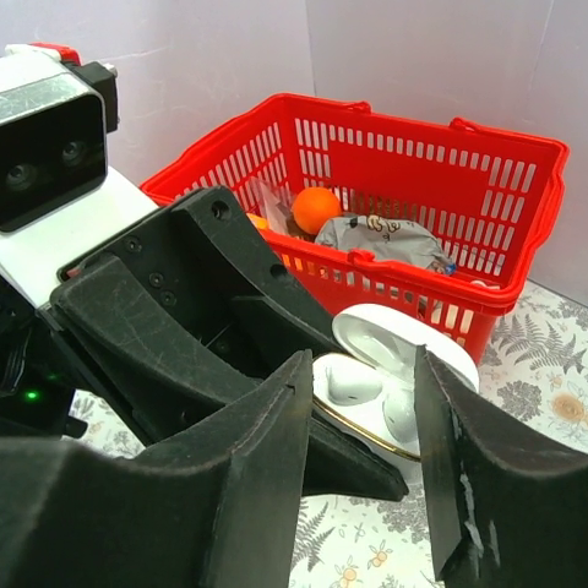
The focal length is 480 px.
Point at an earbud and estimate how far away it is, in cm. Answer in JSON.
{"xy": [398, 404], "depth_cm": 15.3}
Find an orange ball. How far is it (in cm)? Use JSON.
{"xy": [316, 205], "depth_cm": 74.3}
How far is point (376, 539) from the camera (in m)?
0.505
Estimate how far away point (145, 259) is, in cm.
17.1
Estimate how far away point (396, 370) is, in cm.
16.4
